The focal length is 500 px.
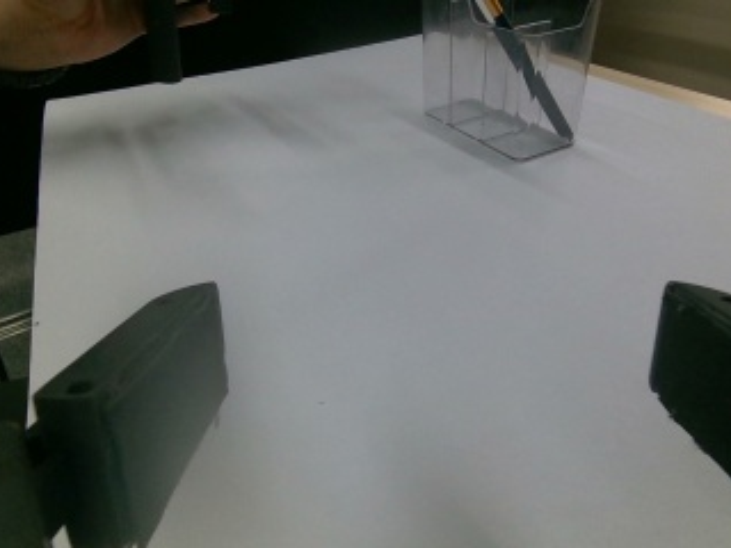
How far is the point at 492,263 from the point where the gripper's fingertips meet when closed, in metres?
0.155

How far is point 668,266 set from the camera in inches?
9.58

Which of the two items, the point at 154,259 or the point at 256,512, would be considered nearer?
the point at 256,512

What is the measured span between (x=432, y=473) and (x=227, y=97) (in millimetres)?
449

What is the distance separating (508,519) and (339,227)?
0.619 ft

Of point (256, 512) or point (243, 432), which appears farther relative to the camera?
point (243, 432)

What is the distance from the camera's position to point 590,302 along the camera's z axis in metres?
0.228

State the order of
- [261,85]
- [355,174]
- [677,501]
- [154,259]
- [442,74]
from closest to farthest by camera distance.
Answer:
[677,501] < [154,259] < [355,174] < [442,74] < [261,85]

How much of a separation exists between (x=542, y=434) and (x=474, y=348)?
0.157 feet

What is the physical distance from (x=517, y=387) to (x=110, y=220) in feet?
0.892

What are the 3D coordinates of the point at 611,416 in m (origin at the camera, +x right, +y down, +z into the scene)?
(0.091, 0.053, 0.178)

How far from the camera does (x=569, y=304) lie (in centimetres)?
22.7

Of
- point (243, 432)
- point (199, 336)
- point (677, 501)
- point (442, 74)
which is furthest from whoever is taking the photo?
point (442, 74)

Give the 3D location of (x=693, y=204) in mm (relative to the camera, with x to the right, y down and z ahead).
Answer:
(197, -42, 285)

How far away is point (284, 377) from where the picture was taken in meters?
0.210

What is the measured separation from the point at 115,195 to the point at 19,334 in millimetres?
1210

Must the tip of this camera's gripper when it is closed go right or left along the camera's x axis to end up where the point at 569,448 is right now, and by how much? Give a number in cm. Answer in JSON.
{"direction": "right", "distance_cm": 5.6}

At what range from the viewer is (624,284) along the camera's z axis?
0.235 m

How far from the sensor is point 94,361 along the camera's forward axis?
0.225 feet

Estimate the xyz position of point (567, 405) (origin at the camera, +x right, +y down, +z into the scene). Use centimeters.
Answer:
(7.7, 5.0, 18.4)

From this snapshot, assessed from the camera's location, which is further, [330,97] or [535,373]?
[330,97]

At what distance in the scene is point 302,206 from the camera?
1.053 ft

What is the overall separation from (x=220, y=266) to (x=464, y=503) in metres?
0.181

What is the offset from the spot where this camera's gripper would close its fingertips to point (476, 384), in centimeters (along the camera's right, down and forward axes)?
(2.9, 3.8, 8.5)

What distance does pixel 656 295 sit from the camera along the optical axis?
226 mm

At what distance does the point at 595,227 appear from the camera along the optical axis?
27.6cm

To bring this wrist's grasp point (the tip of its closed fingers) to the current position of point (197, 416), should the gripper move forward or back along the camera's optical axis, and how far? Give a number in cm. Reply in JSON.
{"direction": "back", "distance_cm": 2.8}
